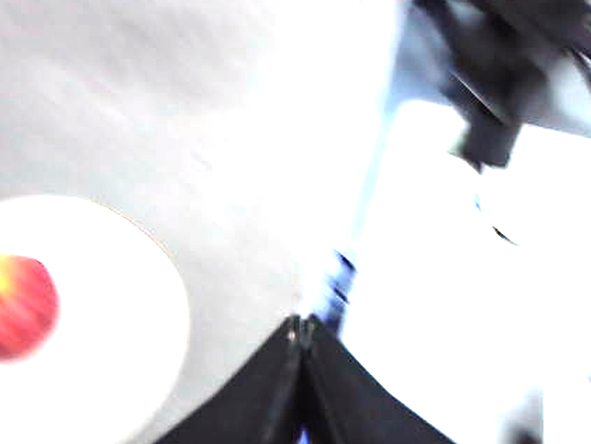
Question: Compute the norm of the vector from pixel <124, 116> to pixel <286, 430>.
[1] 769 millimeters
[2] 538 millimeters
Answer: 2

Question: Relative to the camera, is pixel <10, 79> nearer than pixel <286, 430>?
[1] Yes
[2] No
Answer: 2

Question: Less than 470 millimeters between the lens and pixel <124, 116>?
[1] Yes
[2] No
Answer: 2

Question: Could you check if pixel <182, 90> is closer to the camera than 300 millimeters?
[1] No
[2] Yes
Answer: 1

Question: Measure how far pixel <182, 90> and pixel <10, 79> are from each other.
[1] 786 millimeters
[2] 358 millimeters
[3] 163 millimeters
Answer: 3

